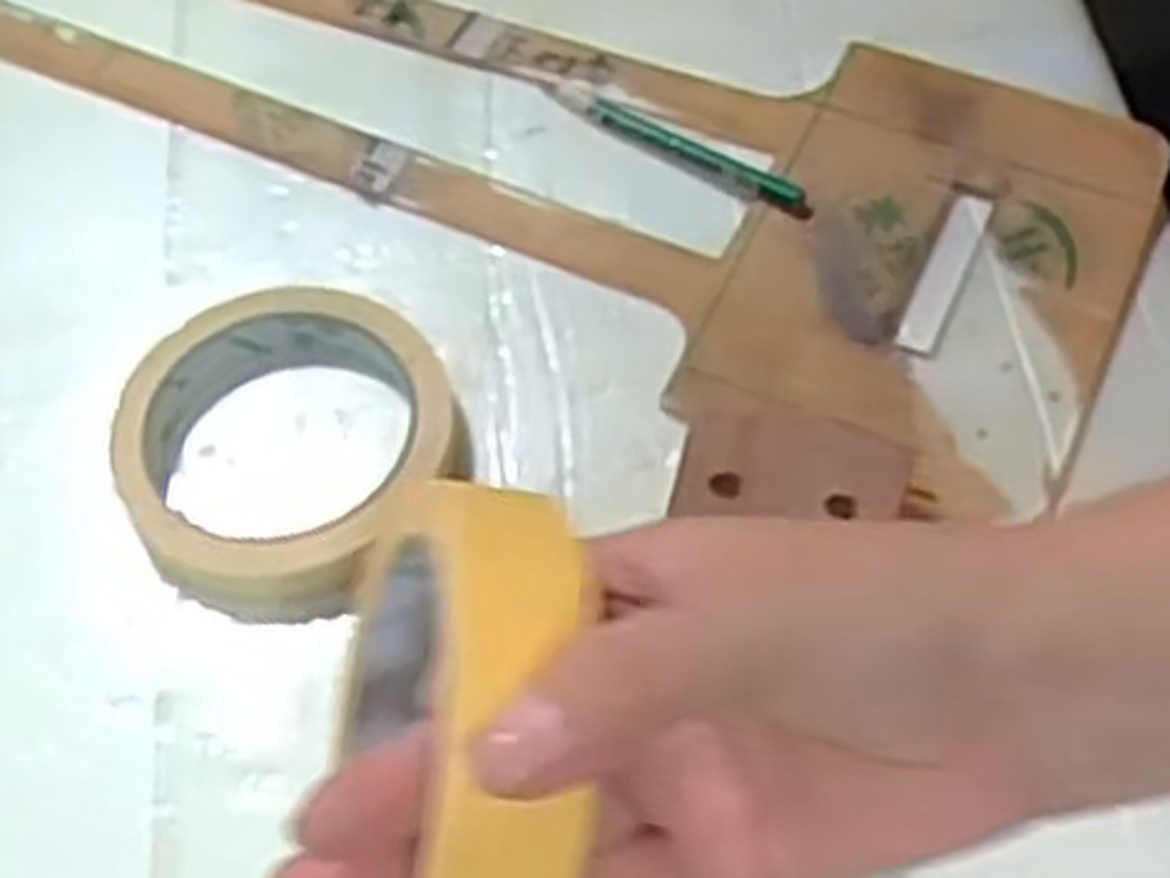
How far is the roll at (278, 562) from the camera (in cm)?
48.3
